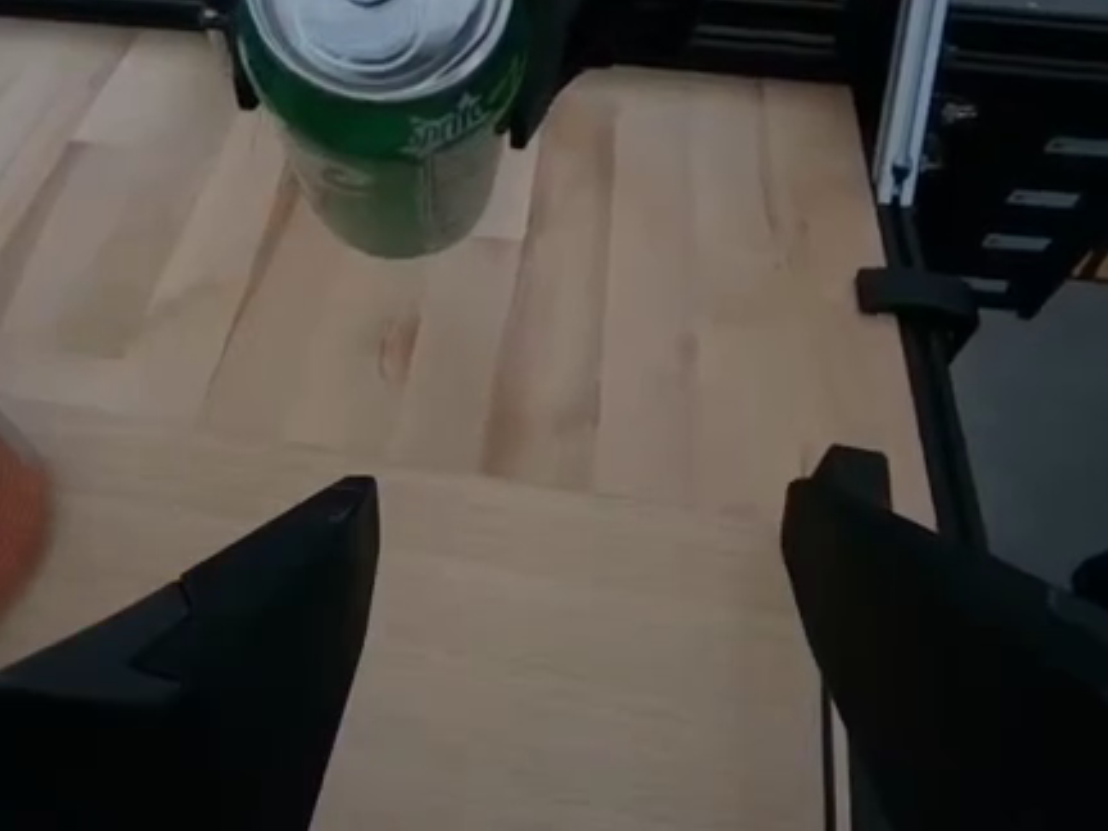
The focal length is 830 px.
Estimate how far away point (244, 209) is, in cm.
45.5
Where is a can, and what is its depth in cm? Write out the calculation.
Location: (380, 26)
Edge pixels: (252, 82), (516, 82)
Size in pixels = 516 - 252 = 264 px
True size ≈ 5.9 cm
Distance = focal length × true size / size in pixels = 830 × 5.9 / 264 = 18.5 cm
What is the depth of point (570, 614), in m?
0.185
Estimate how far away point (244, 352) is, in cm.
39.9
